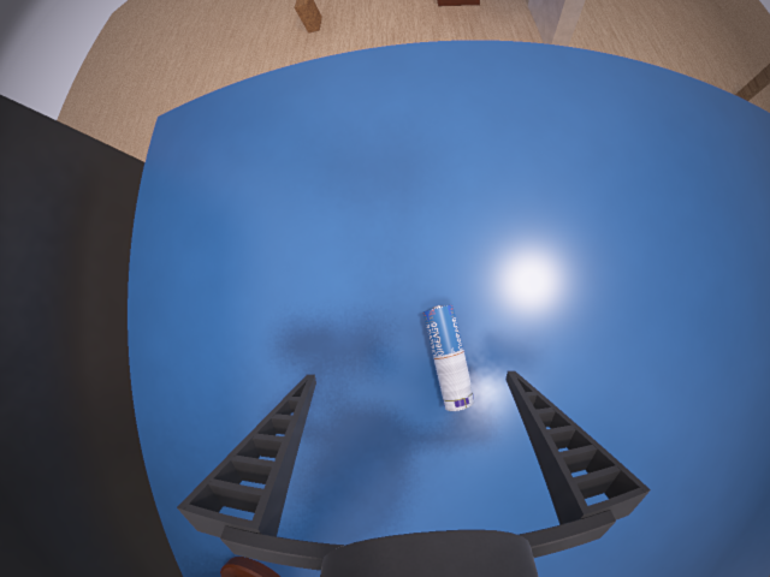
Query: Along the gripper's pointing direction, would the battery lie beyond a 7 cm advance?
Result: No
Query: To get my fingers lined up with the battery, which way and how far do I move sideways? I need it in cm. Tell me briefly.
Result: Approximately 2.6 cm right.
Query: sideways + vertical offset from gripper axis to pixel (537,161)
I need it in cm. Tell me briefly.
Result: About 10.2 cm right and 11.5 cm up.
Query: tcp to pixel (537,161) along the approach axis, how far
I need it in cm. Tell me briefly.
Result: Approx. 10.8 cm.
